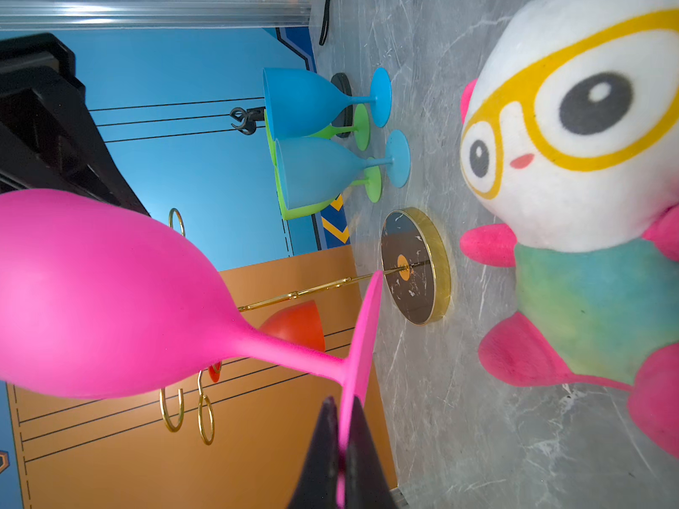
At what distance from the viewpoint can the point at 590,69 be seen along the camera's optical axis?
0.347ft

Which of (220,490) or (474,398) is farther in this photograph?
(220,490)

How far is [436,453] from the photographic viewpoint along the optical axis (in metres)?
0.460

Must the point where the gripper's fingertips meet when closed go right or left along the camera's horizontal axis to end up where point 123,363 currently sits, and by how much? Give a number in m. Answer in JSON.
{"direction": "left", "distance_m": 0.073}

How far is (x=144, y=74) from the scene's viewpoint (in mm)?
680

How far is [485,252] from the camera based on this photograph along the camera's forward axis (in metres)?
0.187

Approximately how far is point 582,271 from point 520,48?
3.90 inches

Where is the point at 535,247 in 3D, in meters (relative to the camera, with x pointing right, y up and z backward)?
(0.103, 0.004, -0.149)

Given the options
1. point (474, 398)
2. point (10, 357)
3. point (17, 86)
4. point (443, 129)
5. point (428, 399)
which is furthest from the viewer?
point (428, 399)

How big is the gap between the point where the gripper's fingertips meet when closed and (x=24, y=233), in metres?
0.120

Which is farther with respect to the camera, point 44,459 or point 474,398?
point 44,459

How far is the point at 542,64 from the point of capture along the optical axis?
4.67 inches

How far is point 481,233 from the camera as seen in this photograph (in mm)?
189

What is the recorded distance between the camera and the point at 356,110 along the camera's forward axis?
0.517 meters

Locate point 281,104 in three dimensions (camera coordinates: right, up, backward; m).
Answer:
(-0.072, 0.174, -0.351)

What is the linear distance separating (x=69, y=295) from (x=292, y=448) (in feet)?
2.414

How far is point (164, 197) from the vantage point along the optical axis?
673 millimetres

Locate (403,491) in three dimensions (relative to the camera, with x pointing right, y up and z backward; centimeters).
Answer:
(14.8, -50.7, -66.1)

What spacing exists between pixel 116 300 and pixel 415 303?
34.9cm

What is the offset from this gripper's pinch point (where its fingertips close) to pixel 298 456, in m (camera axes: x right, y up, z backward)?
(-0.098, -0.405, -0.602)

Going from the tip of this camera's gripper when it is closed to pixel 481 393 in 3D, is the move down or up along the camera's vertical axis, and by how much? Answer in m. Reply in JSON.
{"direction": "down", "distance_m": 0.097}

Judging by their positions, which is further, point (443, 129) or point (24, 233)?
point (443, 129)

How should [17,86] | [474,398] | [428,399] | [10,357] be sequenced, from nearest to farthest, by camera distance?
[10,357]
[17,86]
[474,398]
[428,399]

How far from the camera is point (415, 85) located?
0.334m

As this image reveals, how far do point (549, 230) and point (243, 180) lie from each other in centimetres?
69.3

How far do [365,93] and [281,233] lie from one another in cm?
37.7
